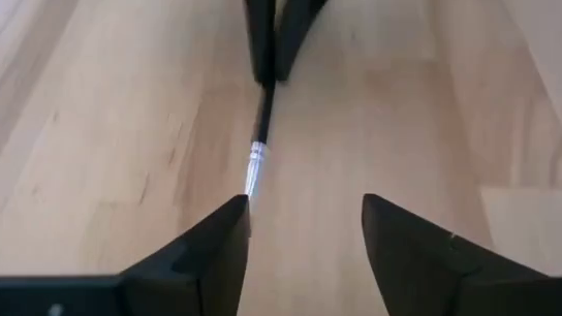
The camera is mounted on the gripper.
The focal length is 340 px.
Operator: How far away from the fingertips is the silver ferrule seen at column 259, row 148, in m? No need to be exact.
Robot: 0.07 m
